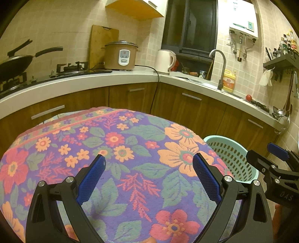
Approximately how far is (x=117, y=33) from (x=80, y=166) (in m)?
1.225

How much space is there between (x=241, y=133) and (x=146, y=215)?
79.4cm

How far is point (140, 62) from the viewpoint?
121.7cm

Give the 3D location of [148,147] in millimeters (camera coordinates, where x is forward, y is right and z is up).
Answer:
(245, -3, -51)

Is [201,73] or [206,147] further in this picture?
[201,73]

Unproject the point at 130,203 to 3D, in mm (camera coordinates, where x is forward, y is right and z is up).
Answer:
(134, -27, -112)

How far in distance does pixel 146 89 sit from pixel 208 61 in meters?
0.891

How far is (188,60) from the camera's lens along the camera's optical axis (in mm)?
1184

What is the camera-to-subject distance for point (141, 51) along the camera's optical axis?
1.153 m

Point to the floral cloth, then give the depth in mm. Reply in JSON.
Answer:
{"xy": [119, 159], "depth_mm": 205}

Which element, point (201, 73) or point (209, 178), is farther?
point (201, 73)

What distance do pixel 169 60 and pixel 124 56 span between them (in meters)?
0.419

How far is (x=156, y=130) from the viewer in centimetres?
30.8

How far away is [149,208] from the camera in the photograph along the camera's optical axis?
0.130 metres

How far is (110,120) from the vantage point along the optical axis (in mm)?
321

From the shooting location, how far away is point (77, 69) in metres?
0.503

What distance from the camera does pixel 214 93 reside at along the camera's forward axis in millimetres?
628

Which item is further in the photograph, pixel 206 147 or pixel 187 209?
pixel 206 147
